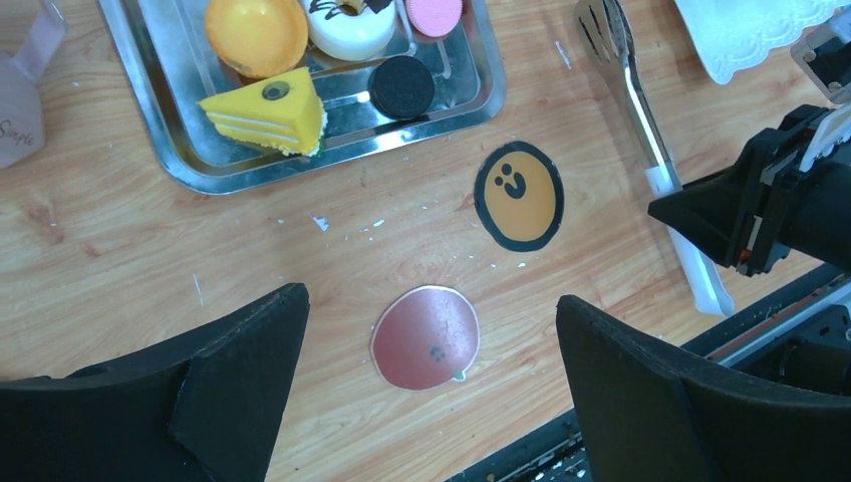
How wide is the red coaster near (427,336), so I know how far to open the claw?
3.5 inches
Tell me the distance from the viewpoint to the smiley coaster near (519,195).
14.3 inches
